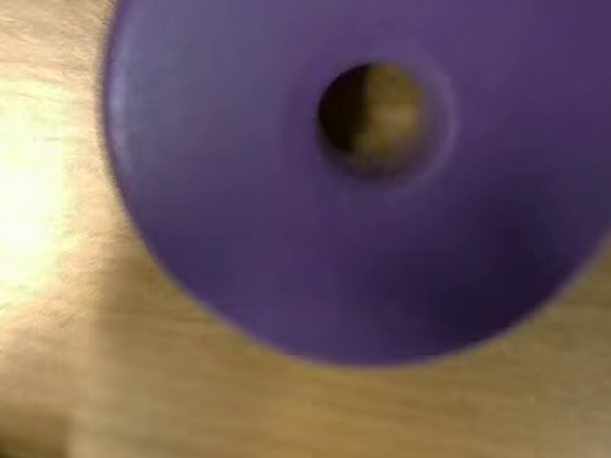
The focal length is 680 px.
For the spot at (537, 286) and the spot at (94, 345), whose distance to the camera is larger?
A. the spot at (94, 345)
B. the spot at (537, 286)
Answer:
A
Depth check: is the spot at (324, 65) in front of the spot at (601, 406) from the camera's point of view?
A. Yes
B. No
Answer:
A
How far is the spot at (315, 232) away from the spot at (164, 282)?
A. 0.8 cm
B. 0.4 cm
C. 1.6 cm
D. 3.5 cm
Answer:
D
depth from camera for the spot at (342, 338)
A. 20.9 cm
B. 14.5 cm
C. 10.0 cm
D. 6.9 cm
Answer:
C
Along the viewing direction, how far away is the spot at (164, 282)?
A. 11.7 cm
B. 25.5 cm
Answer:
A
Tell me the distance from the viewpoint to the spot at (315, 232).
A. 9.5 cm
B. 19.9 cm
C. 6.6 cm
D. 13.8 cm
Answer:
A
